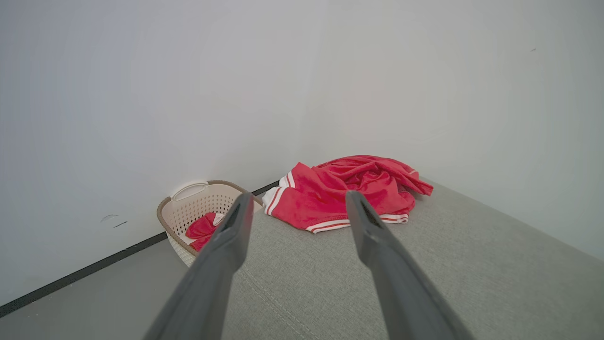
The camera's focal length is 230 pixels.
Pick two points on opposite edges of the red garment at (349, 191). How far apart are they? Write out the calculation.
Real size ≈ 30.1 cm
Edges: (263, 202), (426, 183)
Size in the image = √((426 - 263)² + (202 - 183)²) = 164 px
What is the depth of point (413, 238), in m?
0.353
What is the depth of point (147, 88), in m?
0.498
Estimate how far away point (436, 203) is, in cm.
45.3
